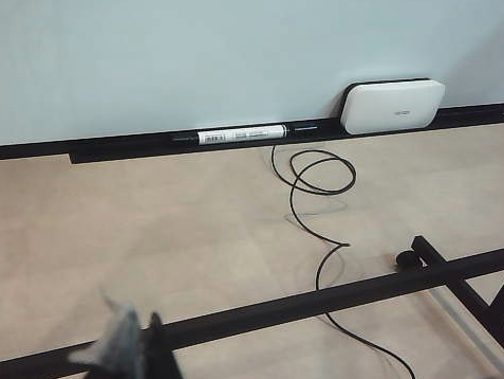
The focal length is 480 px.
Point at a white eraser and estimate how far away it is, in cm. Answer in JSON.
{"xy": [392, 105], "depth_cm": 56.3}
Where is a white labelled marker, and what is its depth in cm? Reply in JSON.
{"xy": [240, 134], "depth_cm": 54.0}
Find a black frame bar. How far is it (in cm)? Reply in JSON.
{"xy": [316, 301], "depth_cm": 79.5}
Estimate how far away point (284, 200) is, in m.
1.521
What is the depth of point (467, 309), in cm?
121.2
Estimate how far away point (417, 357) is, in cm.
109.0
